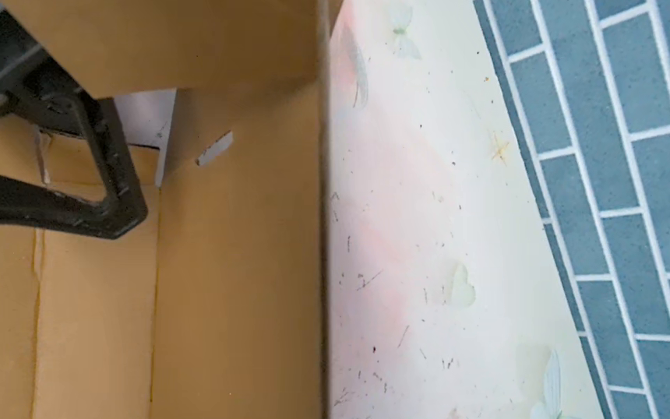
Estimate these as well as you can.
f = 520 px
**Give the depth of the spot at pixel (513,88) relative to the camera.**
~0.517 metres

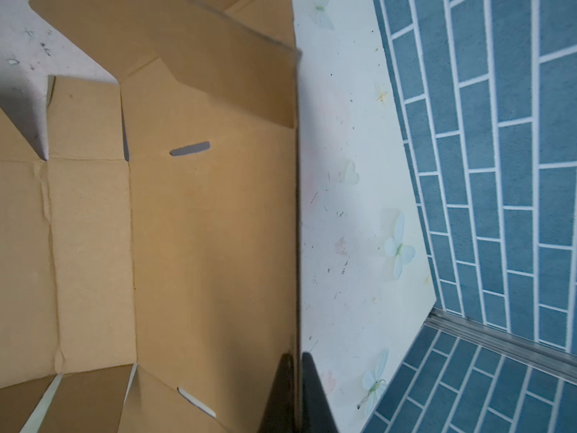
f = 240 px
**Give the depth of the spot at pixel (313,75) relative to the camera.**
~0.315 metres

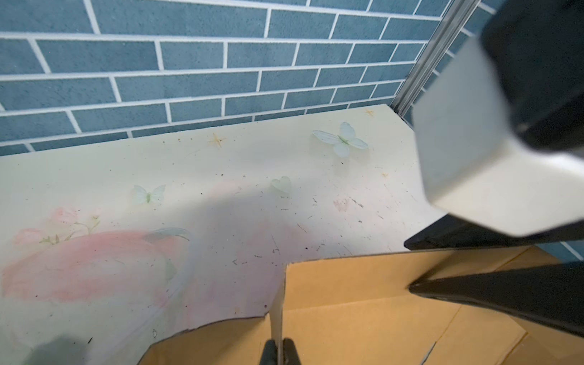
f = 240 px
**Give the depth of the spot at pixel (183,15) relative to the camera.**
~0.323 metres

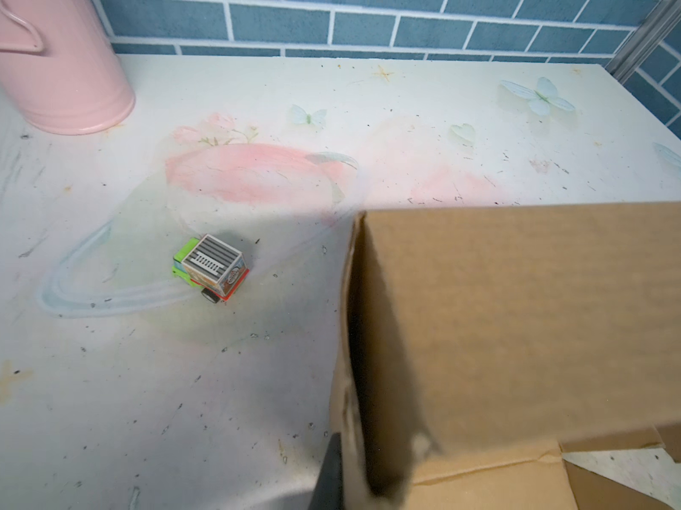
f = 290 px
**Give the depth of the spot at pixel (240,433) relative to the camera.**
~0.175 metres

